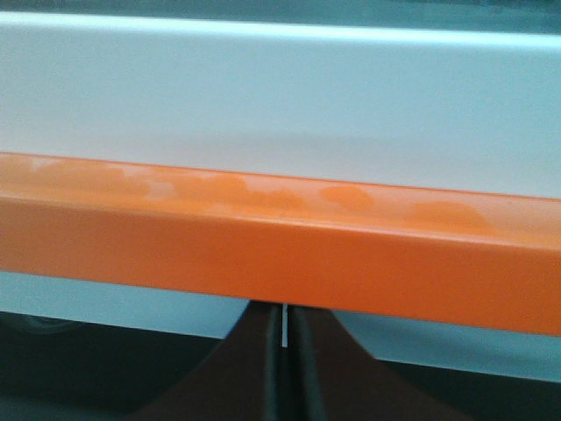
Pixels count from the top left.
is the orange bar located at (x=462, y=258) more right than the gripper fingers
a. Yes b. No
a.
